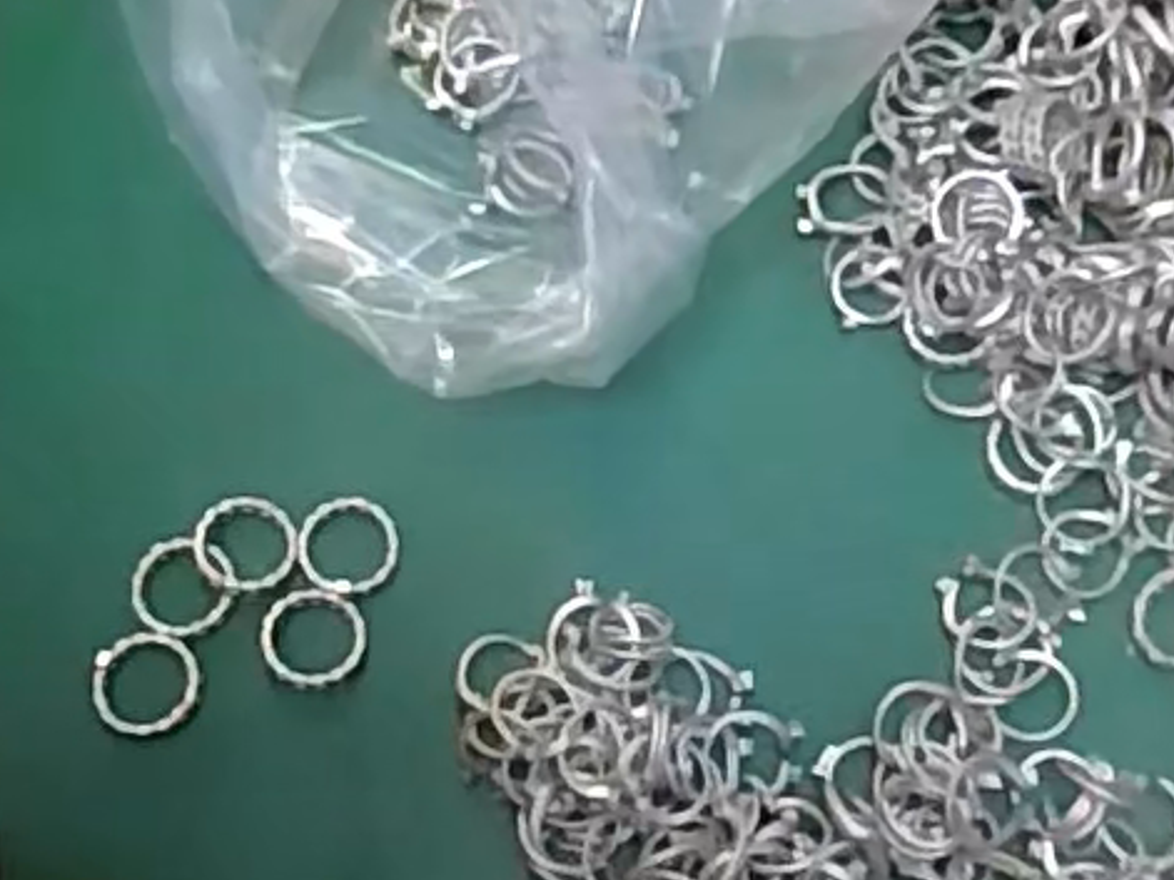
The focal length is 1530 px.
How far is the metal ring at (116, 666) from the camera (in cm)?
35.1
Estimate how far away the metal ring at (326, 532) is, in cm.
36.4
